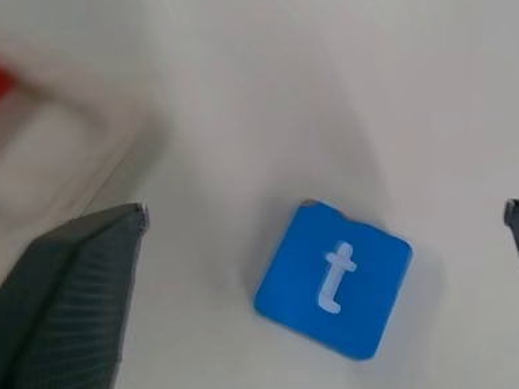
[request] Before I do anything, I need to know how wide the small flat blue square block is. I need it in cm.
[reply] 3.2 centimetres.
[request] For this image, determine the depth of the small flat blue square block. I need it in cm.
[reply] 13.4 centimetres.
